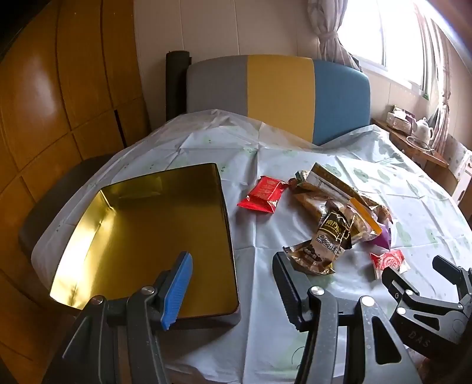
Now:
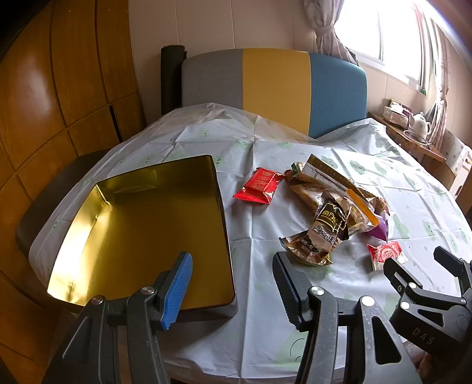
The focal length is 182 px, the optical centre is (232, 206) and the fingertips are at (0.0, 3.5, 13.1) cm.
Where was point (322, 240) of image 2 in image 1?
[325, 249]
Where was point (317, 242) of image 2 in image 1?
[320, 251]
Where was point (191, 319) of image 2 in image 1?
[193, 327]
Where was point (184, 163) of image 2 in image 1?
[188, 170]
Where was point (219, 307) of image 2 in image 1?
[223, 316]
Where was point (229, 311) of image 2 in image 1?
[232, 319]
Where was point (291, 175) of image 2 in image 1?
[295, 184]
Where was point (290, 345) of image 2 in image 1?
[291, 354]
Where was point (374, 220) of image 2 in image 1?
[377, 229]
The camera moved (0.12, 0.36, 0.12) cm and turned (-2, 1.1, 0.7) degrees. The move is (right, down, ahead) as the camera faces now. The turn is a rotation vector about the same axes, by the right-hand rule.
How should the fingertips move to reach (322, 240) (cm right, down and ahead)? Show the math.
Same point in image 1: (325, 249)
Lens distortion: too large to triangulate
Estimated depth: about 20.8 cm
Right of the camera: about 11.4 cm
Down from the camera: about 4.2 cm
From the fingertips = (right, down, depth) - fingertips = (11.4, 4.2, 20.8) - (0.0, 3.5, 13.1) = (11.4, 0.7, 7.7) cm
If I closed now, would that point be between the fingertips? no
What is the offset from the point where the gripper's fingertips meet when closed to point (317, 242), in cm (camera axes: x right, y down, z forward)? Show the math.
Same point in image 1: (320, 251)
Lens distortion: too large to triangulate
Estimated depth: about 20.9 cm
Right of the camera: about 10.8 cm
Down from the camera: about 4.5 cm
From the fingertips = (right, down, depth) - fingertips = (10.8, 4.5, 20.9) - (0.0, 3.5, 13.1) = (10.8, 1.0, 7.8) cm
If I closed now, would that point be between the fingertips? no
